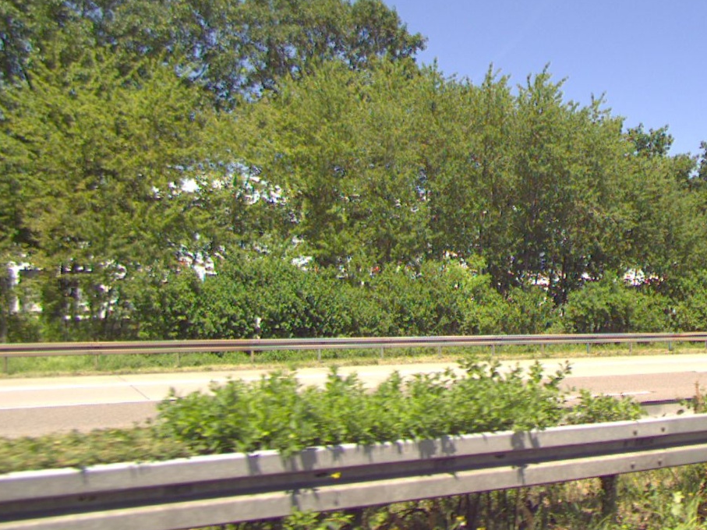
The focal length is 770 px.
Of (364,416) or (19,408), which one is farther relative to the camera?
(19,408)

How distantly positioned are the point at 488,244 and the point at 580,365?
13.6 m

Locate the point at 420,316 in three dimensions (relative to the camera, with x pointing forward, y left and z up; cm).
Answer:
(2710, -240, -175)

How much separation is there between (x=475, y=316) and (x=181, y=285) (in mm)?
10137

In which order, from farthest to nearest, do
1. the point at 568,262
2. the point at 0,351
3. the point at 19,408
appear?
the point at 568,262 → the point at 0,351 → the point at 19,408

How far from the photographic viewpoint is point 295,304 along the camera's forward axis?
25498mm

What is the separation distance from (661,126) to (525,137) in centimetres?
1877

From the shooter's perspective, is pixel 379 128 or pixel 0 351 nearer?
pixel 0 351

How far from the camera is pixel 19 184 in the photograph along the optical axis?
1098 inches

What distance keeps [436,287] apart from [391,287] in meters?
1.70

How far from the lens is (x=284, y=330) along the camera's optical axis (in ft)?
84.1

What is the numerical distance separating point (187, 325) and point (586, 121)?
58.4 feet

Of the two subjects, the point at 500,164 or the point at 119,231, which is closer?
the point at 119,231

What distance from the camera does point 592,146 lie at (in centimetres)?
3138

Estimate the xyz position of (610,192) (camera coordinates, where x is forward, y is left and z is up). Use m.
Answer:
(31.74, -11.01, 3.03)

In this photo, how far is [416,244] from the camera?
30325mm

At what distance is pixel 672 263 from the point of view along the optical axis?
34523 millimetres

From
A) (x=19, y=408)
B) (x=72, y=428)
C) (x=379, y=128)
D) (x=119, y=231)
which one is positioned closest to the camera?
(x=72, y=428)

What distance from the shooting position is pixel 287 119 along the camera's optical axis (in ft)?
96.1

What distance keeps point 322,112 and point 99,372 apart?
16.3 meters

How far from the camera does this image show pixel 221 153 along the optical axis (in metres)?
29.0

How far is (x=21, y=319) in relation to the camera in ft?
91.0

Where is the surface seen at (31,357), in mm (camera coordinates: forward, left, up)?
(22668, 8605, -2440)
